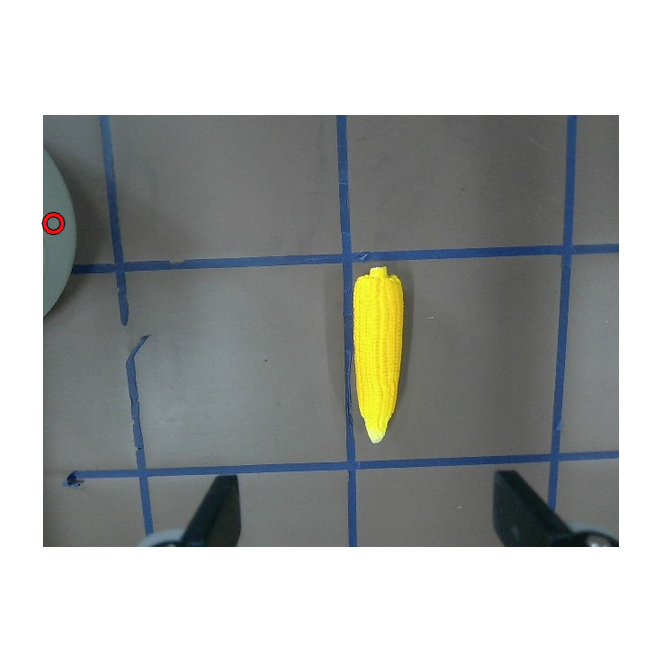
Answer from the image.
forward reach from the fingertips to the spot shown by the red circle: 26.2 cm
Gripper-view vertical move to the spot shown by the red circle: Up
